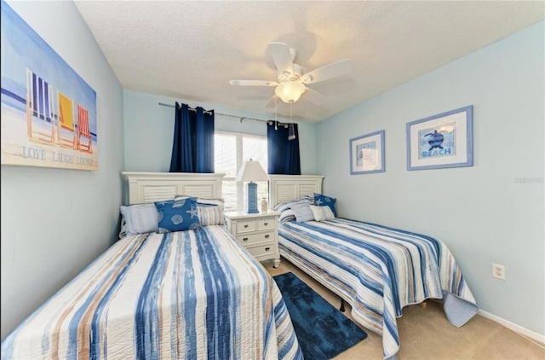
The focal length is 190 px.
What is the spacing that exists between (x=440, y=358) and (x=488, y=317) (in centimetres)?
82

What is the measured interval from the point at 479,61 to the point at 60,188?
3.27m

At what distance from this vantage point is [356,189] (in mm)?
2871

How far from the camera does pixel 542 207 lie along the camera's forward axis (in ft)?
4.60

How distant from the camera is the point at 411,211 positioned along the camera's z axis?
2174 millimetres

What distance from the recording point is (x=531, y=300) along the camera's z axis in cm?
144

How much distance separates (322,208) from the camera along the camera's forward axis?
2867 millimetres

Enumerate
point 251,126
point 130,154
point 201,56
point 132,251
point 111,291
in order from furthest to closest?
1. point 251,126
2. point 130,154
3. point 201,56
4. point 132,251
5. point 111,291

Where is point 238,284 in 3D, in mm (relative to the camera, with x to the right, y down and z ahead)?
(-168, 521, 947)

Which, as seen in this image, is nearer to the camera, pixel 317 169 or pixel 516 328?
pixel 516 328

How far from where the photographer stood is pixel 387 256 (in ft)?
4.93

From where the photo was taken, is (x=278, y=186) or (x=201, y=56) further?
(x=278, y=186)

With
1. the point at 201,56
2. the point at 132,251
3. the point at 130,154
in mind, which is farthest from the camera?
the point at 130,154

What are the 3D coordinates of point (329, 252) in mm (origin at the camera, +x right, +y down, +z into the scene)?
(565, 718, 1891)

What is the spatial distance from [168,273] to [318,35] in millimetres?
1927

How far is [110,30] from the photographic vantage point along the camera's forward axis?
143cm

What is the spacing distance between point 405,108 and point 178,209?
283cm

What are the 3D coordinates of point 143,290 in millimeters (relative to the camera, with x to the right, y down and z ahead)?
(-594, 508, 873)

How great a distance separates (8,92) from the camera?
71 centimetres

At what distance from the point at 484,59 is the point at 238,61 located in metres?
2.19

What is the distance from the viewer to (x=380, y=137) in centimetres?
252

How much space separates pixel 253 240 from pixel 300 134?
2.09m

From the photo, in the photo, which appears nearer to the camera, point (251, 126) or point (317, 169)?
point (251, 126)
